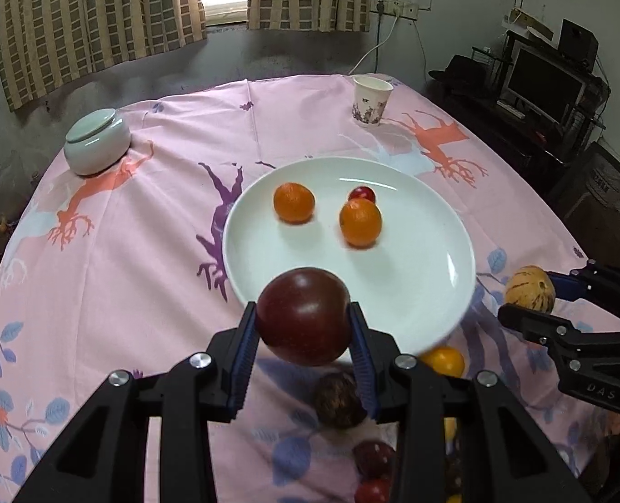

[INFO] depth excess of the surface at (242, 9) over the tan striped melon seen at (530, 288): 59.0cm
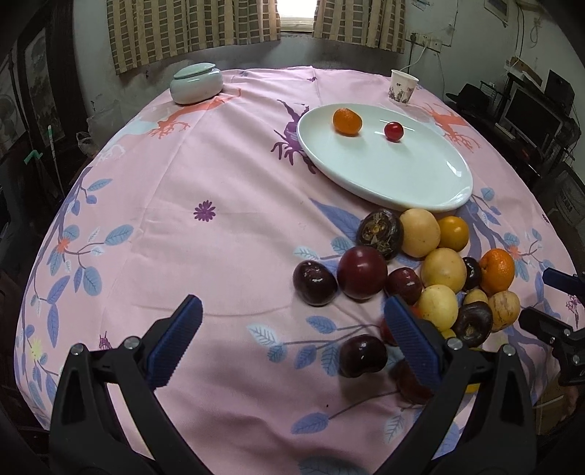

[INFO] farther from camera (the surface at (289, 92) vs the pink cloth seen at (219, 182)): the surface at (289, 92)
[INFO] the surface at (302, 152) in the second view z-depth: 27.3cm
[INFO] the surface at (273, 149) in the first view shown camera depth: 40.9cm
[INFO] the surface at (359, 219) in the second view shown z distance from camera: 21.9cm
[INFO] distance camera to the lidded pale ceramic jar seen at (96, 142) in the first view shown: 33.5cm
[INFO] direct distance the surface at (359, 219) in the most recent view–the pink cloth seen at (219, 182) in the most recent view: 16.3cm
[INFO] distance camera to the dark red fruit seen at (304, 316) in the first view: 10.2cm
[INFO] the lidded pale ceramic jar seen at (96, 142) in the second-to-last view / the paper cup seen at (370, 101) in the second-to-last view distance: 47.4cm
